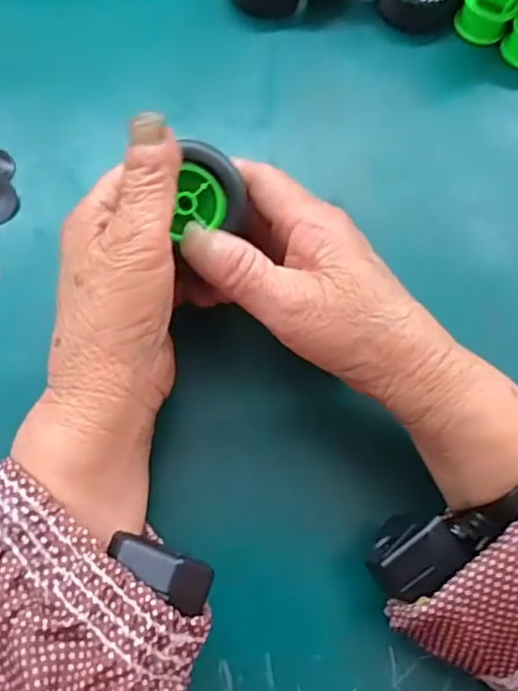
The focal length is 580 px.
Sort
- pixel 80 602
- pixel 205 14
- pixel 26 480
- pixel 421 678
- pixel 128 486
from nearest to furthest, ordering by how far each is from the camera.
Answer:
pixel 80 602 → pixel 26 480 → pixel 128 486 → pixel 421 678 → pixel 205 14

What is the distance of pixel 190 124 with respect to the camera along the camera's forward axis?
334 millimetres

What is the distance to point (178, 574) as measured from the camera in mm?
181

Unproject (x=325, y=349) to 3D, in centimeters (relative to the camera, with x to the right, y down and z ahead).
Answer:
(2.5, 0.1, 22.2)

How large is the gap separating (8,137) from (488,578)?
0.320m

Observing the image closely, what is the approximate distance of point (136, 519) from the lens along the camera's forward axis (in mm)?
227

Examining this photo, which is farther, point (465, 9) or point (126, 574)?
point (465, 9)

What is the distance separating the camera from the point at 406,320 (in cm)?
22.2

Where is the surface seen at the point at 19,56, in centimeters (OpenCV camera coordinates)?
(-14.8, -17.9, 34.6)

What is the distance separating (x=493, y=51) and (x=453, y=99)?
0.041m

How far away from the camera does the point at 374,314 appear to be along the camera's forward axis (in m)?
0.219

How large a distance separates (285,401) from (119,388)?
0.101m

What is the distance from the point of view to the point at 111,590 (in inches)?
7.09

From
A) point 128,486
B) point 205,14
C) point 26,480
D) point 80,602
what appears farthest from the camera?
point 205,14

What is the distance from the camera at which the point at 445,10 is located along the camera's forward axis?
37.4cm

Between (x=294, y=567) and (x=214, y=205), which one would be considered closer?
(x=214, y=205)

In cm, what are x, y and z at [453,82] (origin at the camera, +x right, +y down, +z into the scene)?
(12.6, -17.1, 37.5)

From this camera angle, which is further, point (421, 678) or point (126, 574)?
point (421, 678)

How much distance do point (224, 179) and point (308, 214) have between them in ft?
0.124

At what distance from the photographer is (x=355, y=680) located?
0.245m

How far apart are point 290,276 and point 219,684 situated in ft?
0.544

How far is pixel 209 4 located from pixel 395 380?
0.953 ft

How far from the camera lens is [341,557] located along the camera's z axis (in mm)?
266
